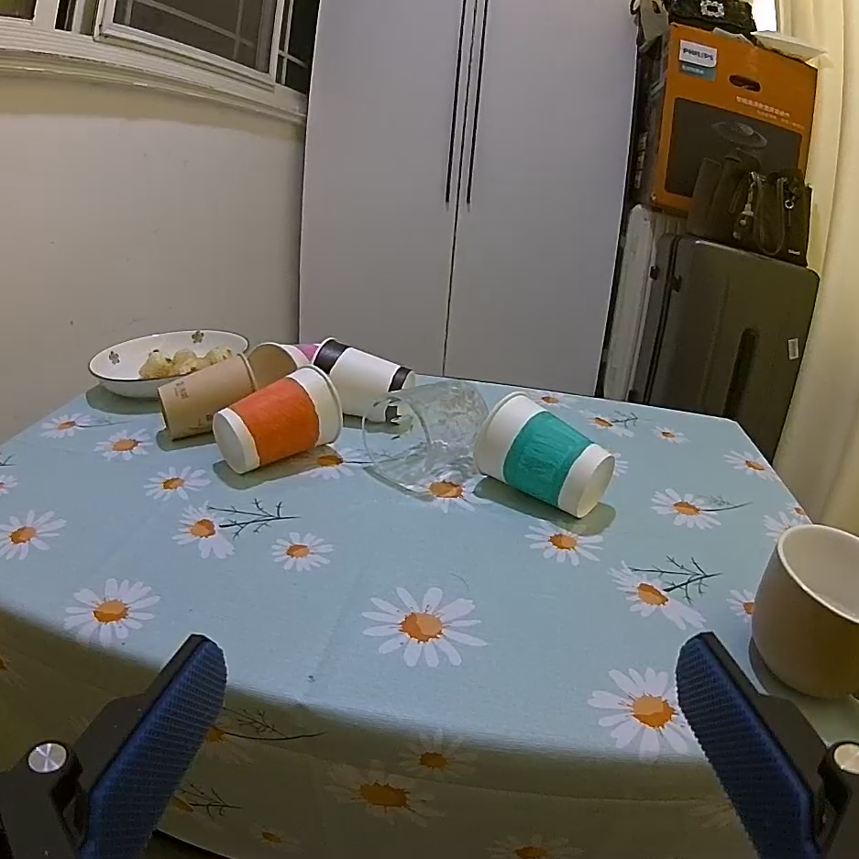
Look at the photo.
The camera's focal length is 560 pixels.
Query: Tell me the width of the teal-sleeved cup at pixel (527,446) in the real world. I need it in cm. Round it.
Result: 6
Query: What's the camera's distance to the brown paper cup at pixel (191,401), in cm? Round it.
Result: 46
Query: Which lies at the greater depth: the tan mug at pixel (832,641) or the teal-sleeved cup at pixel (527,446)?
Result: teal-sleeved cup
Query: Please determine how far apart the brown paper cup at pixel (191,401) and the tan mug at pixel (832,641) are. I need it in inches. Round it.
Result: 20
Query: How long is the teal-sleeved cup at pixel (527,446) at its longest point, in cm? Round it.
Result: 10
